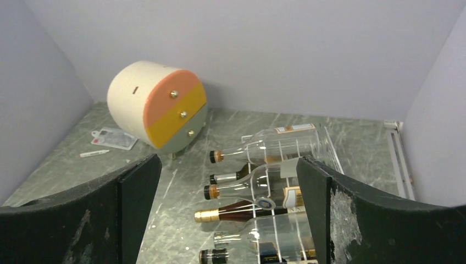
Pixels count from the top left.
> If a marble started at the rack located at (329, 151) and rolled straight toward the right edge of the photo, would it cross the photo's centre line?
no
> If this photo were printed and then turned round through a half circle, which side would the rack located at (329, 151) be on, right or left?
left
